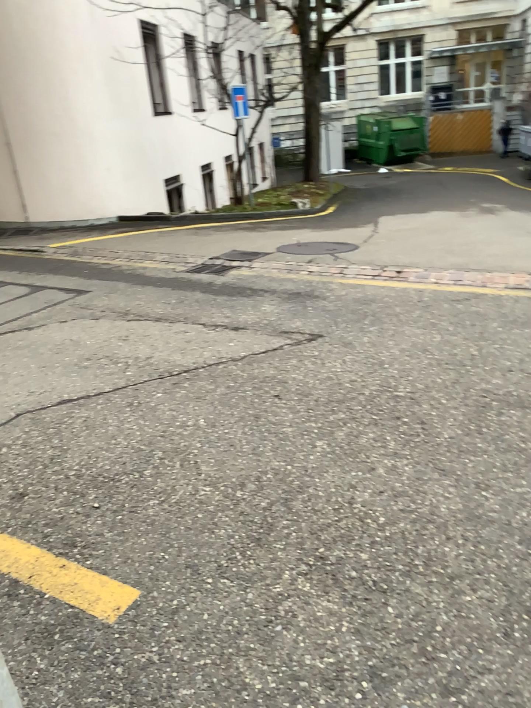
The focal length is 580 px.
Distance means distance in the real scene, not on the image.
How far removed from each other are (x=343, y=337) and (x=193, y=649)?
8.74 feet

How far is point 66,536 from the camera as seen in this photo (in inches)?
89.6

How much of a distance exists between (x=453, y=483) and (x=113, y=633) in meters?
1.45

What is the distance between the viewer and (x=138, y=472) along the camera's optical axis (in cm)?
266

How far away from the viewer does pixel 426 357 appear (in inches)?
146

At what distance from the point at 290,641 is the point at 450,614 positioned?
51 centimetres

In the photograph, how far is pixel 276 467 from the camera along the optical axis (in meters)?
2.64

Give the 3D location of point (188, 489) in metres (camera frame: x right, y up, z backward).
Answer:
(-0.33, -0.62, -2.52)

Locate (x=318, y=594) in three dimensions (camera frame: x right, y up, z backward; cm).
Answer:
(18, -82, -193)

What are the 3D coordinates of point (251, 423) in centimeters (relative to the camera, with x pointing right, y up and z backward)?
(-7, -40, -303)

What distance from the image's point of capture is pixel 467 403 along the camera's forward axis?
3.10m

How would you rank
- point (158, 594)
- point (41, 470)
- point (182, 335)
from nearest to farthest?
1. point (158, 594)
2. point (41, 470)
3. point (182, 335)

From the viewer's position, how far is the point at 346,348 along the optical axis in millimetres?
3918

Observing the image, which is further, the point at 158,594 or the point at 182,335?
the point at 182,335

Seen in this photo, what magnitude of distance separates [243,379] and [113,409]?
2.58 feet

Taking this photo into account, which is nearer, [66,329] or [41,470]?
[41,470]

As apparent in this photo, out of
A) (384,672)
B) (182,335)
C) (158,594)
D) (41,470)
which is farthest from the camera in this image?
(182,335)

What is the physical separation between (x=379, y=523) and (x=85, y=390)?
79.7 inches

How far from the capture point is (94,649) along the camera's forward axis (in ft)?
5.83

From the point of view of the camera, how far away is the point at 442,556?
6.76 ft

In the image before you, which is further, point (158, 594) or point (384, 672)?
point (158, 594)

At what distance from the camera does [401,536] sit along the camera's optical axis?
2170 mm

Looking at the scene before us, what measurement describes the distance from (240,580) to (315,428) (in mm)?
1070
